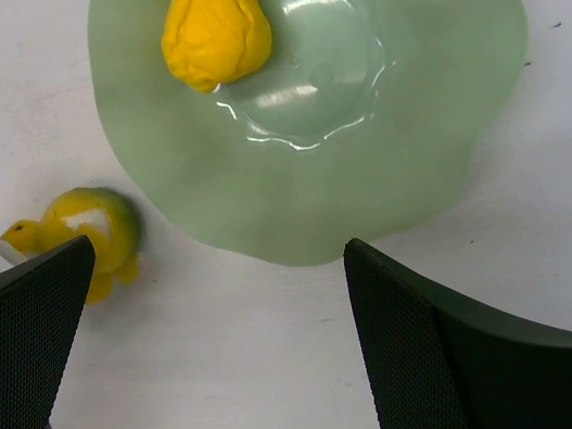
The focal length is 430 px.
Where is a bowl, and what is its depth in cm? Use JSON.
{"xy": [345, 141], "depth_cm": 27.5}
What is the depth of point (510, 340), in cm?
6.2
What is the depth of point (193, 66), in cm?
23.5
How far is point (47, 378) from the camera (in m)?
0.12
